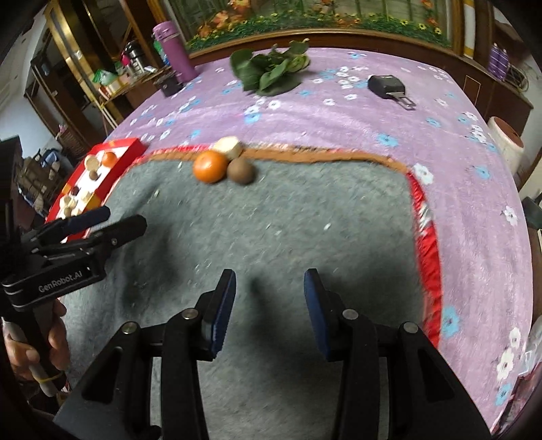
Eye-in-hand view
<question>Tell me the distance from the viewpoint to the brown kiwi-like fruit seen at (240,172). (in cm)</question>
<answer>Roughly 17.5 centimetres</answer>
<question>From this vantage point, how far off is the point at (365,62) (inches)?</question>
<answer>Roughly 12.0 inches</answer>
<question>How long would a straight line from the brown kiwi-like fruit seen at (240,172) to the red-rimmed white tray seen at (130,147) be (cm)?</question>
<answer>Roughly 23.9 centimetres</answer>
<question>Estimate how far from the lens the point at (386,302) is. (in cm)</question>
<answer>Roughly 11.2 centimetres</answer>
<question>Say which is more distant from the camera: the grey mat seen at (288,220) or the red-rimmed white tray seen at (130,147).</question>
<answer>The red-rimmed white tray</answer>
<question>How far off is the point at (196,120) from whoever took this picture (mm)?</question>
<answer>Roughly 301 millimetres</answer>
